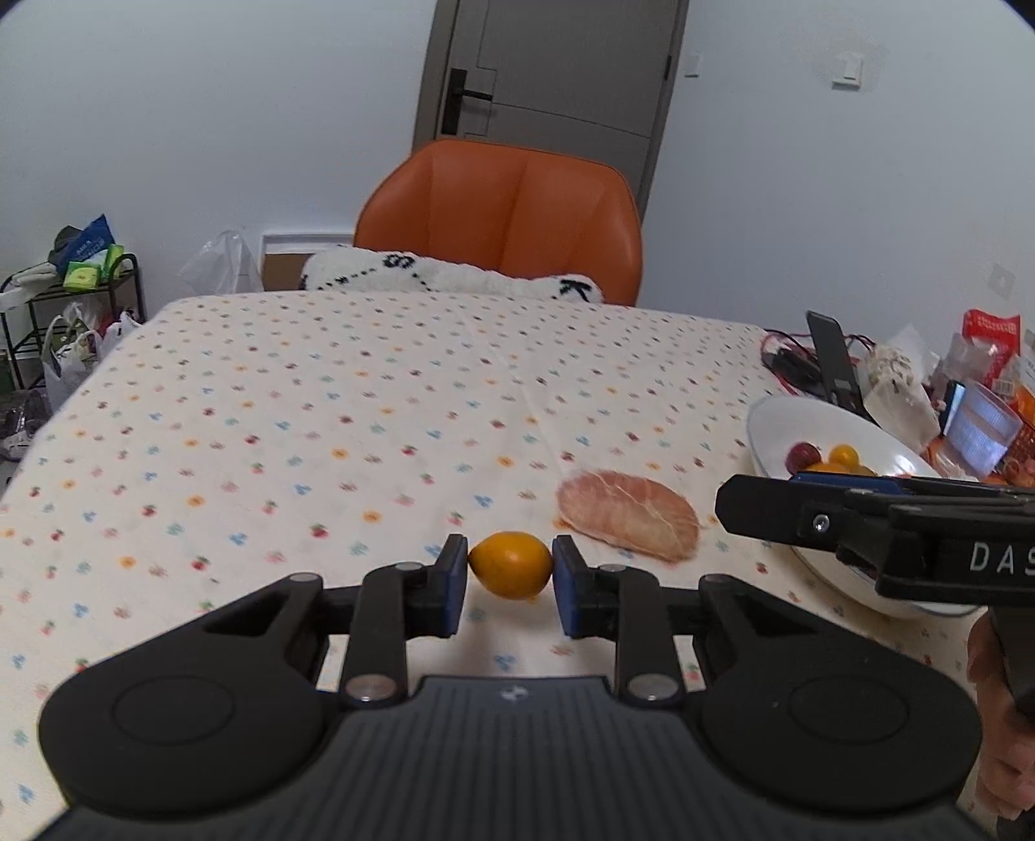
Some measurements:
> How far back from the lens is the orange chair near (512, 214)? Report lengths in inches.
Around 30.0 in.
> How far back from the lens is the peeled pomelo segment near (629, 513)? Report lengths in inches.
Around 8.6 in.
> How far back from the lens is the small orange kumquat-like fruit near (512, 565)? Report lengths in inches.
Around 5.6 in.
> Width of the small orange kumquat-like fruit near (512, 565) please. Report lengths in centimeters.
Around 2.4 cm.
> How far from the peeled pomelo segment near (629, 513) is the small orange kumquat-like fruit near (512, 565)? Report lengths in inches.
Around 3.6 in.
